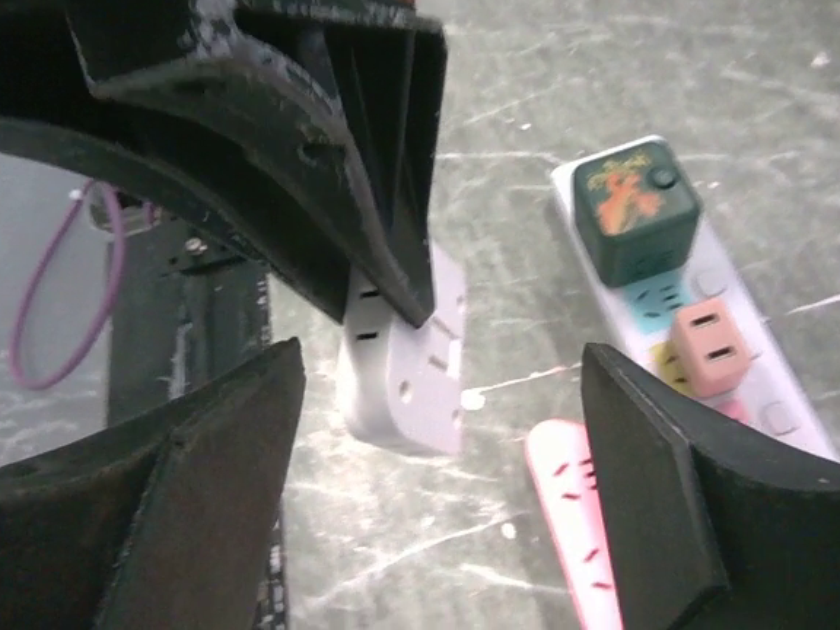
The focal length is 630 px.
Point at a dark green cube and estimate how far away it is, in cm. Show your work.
Pixel: (635, 196)
Edge pixels: (617, 151), (658, 274)
Span in the image = sqrt((658 - 617)^2 + (274 - 151)^2) = 130 px
Physical span: about 7.4 cm
Distance from the camera = focal length * physical span / span in the image = 630 * 7.4 / 130 = 35.9 cm
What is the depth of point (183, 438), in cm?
9.0
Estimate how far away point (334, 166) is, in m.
0.121
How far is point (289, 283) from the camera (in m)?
0.164
